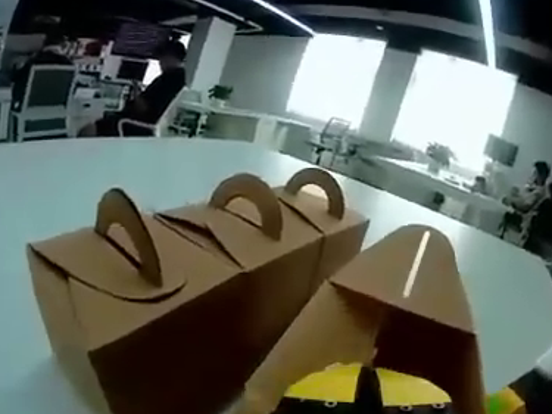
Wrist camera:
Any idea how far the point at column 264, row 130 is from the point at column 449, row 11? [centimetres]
The distance from the point at column 264, row 130 to the point at column 449, row 11 is 281.3 cm.
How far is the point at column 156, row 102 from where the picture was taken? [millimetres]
Along the camera's viewing axis, the point at column 156, row 102 is 2015 mm out.
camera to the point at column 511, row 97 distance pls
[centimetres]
Seen from the camera, the point at column 511, row 97 lies at a depth of 318.0 cm.
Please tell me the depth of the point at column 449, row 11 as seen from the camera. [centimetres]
The point at column 449, row 11 appears at a camera distance of 269.2 cm.
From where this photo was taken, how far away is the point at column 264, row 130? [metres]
The distance from the camera to the point at column 264, row 130 is 4.124 m.
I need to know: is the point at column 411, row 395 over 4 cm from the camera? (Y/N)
Y
